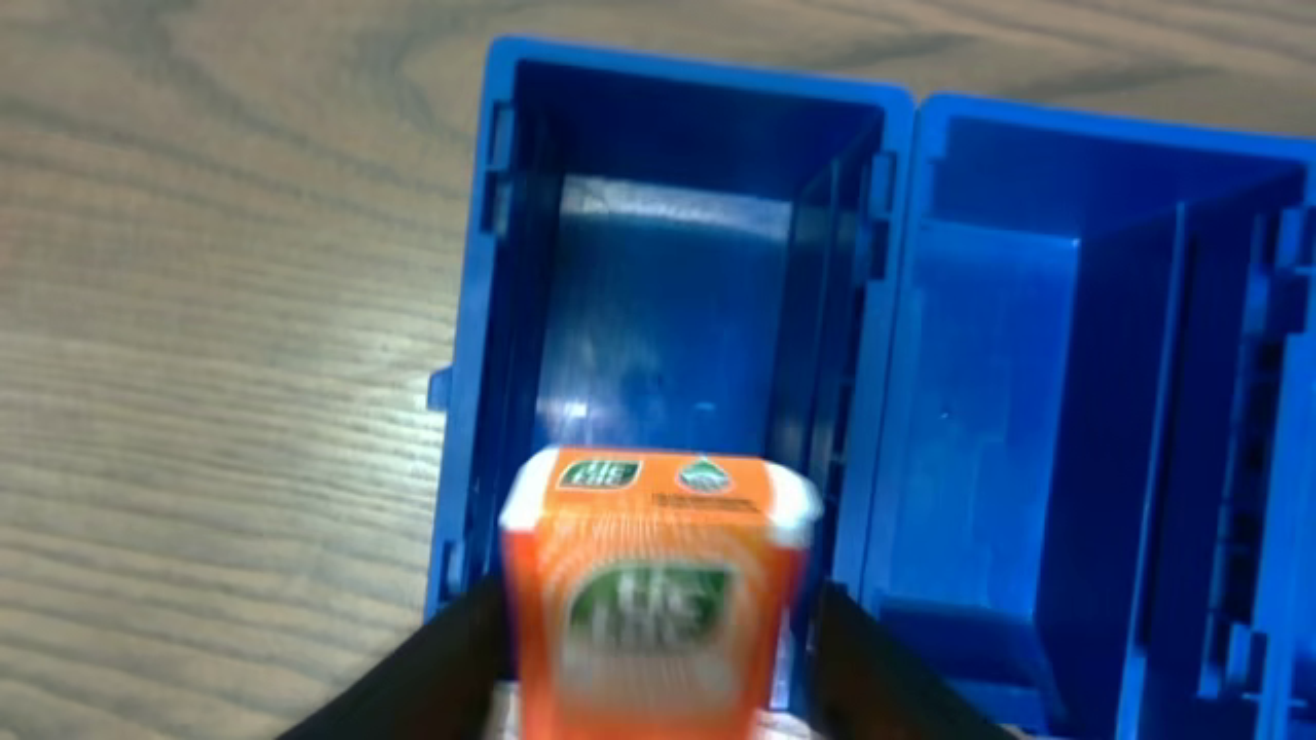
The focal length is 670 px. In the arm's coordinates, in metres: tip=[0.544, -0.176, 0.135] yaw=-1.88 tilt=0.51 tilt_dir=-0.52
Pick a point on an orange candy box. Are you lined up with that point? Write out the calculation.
Orange candy box: pixel (659, 593)
Where the gripper would land: (645, 618)
Offset right in the image ≈ 0.001 m
Offset up in the image ≈ 0.008 m
Image right, in the arm's axes = (cos(yaw), sin(yaw)) = (cos(-1.88), sin(-1.88)) = (-0.304, -0.953)
Image up, in the arm's axes = (-sin(yaw), cos(yaw)) = (0.953, -0.304)
Move = offset right × image right + offset up × image up = 0.001 × (-0.304, -0.953) + 0.008 × (0.953, -0.304) = (0.007, -0.003) m
New position = tip + move = (0.544, -0.176) + (0.007, -0.003) = (0.551, -0.179) m
Length of the move = √(0.007² + (-0.003)²) = 0.008 m
Lined up (within 0.02 m)? 0.008 < 0.02, so yes
